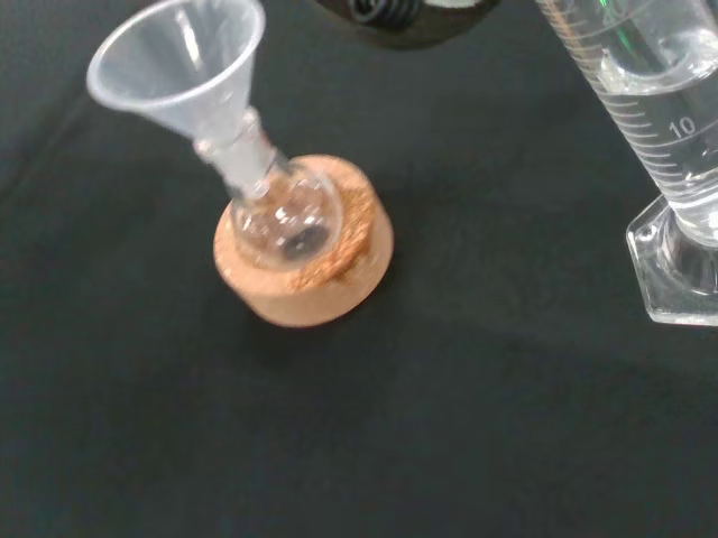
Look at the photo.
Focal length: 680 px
depth of point (223, 225) relative to point (160, 92), how much more
I need it in centimetres. How much farther point (223, 225) is than point (160, 92) from the camera: 6.5 centimetres.
In terms of distance to the camera, which is greater: point (42, 447) or point (577, 458)? Of the pair point (42, 447) and point (577, 458), the one farther out is point (42, 447).
What's the camera depth reading for point (244, 308)? I need it in centimetres. The z-distance from the camera to point (244, 308) is 33.2 centimetres.
For this image, determine the depth of point (585, 239). I need it in centimetres. From where the picture was taken, point (585, 239) is about 29.3 centimetres away.
Tell me the distance from the viewpoint to point (506, 344). I need it in centimetres. Point (506, 344) appears at a camera distance of 27.9 centimetres.
